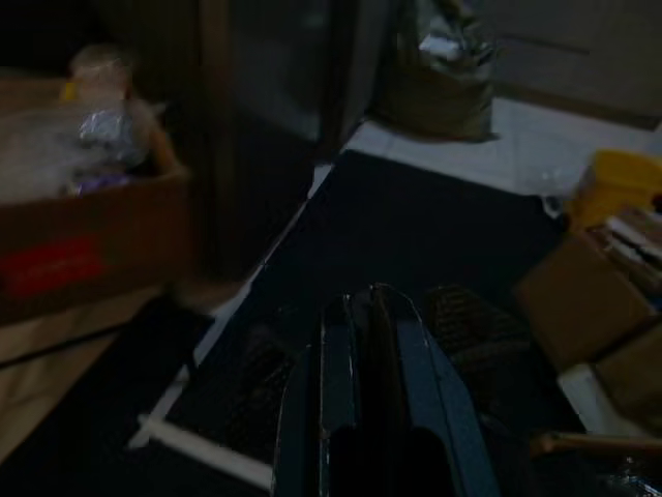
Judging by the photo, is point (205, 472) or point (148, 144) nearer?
point (148, 144)

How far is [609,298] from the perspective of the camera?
848 mm

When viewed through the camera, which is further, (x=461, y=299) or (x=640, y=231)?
(x=640, y=231)

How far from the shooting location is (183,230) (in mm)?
563

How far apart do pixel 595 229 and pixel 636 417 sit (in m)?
0.389

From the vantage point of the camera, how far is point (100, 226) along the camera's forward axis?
49.1 centimetres

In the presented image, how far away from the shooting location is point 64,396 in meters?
0.853

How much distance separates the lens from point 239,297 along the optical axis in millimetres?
1080

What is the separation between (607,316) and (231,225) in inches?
31.69

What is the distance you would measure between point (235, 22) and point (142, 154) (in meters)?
0.291

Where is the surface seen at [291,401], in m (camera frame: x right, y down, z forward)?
(-0.007, 0.028, 0.074)

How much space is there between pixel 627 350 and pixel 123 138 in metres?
0.953

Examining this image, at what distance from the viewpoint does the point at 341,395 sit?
0.070 metres

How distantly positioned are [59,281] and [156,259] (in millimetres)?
113

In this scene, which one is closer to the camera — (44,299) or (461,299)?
(461,299)

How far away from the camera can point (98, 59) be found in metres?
0.631

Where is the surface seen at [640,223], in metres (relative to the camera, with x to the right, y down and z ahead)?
(0.634, -0.041, 0.871)

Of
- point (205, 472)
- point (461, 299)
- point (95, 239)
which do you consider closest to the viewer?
point (461, 299)

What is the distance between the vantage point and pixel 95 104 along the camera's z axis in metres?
0.612

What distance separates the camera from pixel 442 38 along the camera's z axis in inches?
60.98

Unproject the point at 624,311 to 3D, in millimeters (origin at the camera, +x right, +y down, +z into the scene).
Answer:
(566, 133, 820)

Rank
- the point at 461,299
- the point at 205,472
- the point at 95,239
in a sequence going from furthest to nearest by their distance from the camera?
the point at 205,472
the point at 95,239
the point at 461,299

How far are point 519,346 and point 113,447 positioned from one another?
890mm
